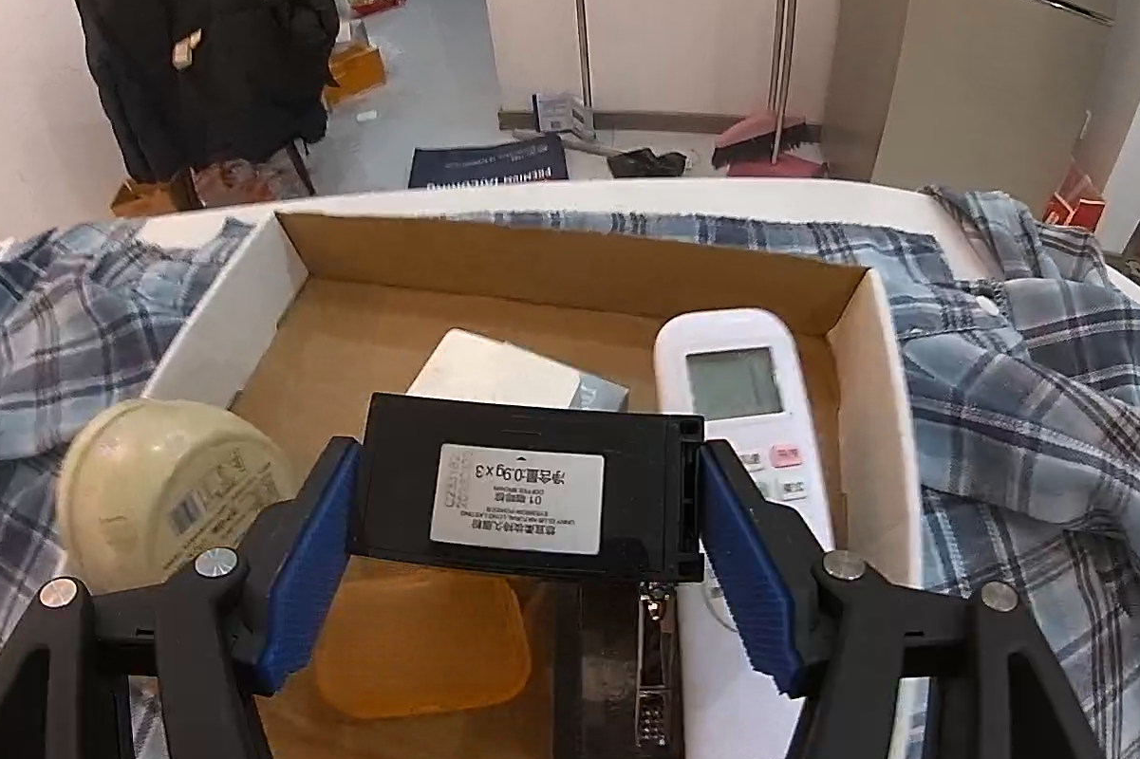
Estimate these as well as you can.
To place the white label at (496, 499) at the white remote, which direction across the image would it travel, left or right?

Right

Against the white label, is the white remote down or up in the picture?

Up

